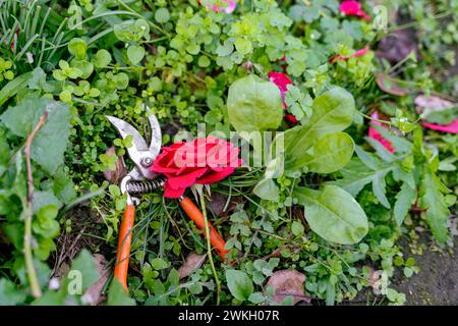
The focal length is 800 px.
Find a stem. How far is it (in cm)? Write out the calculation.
Pixel: (30, 213)
Edge pixels: (32, 292), (46, 111)
Size in the image = sqrt((46 - 32)^2 + (292 - 111)^2) = 182 px
Real size: about 17.0 cm
Distance from the camera = focal length * real size / size in the image = 800 * 17.0 / 182 = 74.7 cm
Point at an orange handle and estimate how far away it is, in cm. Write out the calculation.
Pixel: (124, 246)
Edge pixels: (125, 289), (129, 205)
Size in the image = sqrt((129 - 125)^2 + (289 - 205)^2) = 84 px
Real size: about 9.4 cm
Distance from the camera = focal length * real size / size in the image = 800 * 9.4 / 84 = 89.5 cm
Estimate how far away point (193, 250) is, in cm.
94.9
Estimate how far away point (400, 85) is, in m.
1.126
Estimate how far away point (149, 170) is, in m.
0.934
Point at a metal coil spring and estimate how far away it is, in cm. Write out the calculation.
Pixel: (144, 186)
Edge pixels: (126, 188), (164, 182)
Size in the image = sqrt((164 - 126)^2 + (188 - 182)^2) = 38 px
Real size: about 4.4 cm
Distance from the camera = focal length * real size / size in the image = 800 * 4.4 / 38 = 92.6 cm
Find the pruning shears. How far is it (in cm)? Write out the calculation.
Pixel: (148, 185)
Edge pixels: (125, 287), (135, 128)
Size in the image = sqrt((135 - 125)^2 + (287 - 128)^2) = 159 px
Real size: about 18.5 cm
Distance from the camera = focal length * real size / size in the image = 800 * 18.5 / 159 = 93.1 cm
